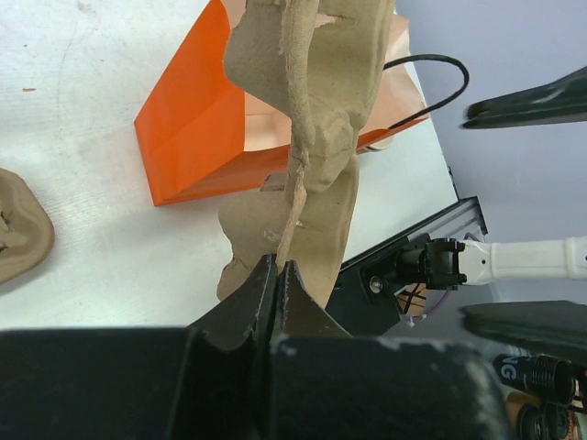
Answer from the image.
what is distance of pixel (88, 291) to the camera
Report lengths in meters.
0.405 m
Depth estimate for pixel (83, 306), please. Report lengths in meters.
0.401 m
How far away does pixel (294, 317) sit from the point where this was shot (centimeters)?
8.5 cm
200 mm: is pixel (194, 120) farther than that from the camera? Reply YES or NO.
YES
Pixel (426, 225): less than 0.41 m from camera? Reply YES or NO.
NO
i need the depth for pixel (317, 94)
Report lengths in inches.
6.2 in
